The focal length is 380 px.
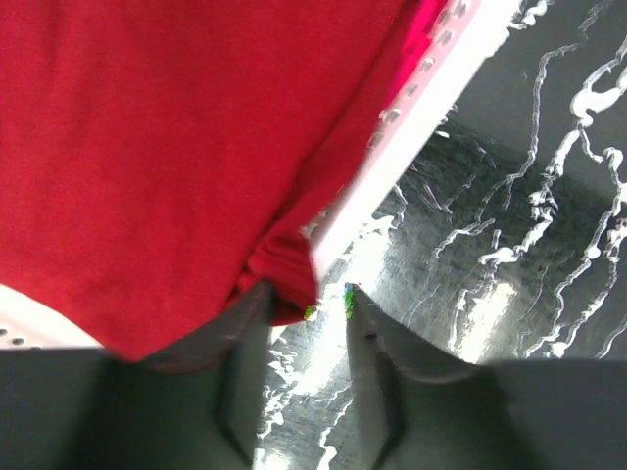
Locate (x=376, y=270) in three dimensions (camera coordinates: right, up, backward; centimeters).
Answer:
(3.9, -2.0, -24.1)

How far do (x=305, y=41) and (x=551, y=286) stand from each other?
21.2cm

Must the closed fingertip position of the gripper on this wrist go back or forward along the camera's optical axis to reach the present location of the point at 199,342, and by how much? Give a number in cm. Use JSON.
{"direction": "back", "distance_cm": 6.7}

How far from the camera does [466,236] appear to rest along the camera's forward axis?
236 millimetres

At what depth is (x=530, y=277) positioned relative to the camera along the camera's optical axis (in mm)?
243

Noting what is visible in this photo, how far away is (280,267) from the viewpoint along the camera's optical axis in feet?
0.485

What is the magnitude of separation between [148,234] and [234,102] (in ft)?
0.243

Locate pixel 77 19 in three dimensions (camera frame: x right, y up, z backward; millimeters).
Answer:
(-98, 90, -156)

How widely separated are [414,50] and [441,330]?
175 mm

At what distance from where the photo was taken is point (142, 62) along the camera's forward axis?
0.162 m

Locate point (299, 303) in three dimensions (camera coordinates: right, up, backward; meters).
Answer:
(-0.006, -0.025, -0.146)

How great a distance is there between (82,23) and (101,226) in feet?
0.288

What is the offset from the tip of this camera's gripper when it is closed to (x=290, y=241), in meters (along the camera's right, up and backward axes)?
(-0.008, 0.018, -0.001)

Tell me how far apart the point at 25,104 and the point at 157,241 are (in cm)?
8.1

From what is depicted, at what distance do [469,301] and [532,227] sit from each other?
6.0 cm

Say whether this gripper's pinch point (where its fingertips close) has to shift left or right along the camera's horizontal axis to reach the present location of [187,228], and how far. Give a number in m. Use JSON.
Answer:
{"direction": "left", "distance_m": 0.056}

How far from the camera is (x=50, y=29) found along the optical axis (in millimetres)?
157

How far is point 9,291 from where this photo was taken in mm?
238

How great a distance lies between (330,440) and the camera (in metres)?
0.274

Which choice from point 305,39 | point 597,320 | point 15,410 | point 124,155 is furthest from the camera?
point 597,320

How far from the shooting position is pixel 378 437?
0.207 feet

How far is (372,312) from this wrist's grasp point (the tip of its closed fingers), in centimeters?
4.7

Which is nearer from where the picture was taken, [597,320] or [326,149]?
[326,149]

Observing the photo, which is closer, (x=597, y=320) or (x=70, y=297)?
(x=70, y=297)

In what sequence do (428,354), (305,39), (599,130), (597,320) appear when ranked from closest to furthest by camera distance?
(428,354) → (305,39) → (599,130) → (597,320)

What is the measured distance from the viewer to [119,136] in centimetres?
17.2

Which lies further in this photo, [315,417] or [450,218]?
[315,417]
